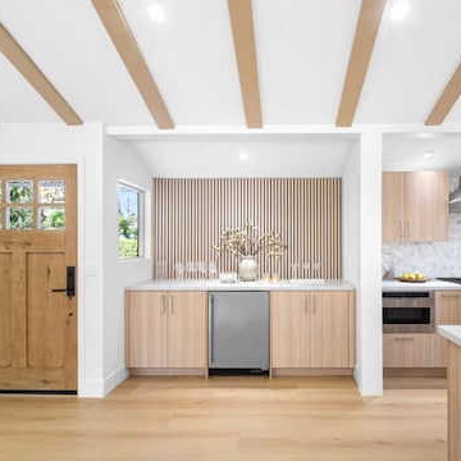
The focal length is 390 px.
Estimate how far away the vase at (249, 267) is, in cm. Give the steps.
Edges: (248, 255), (248, 281)
True size: about 28.0 cm
Size in pixels = 281 - 255 = 26 px
Distance from the camera = focal length * true size / size in pixels = 390 * 28.0 / 26 = 420.0 cm
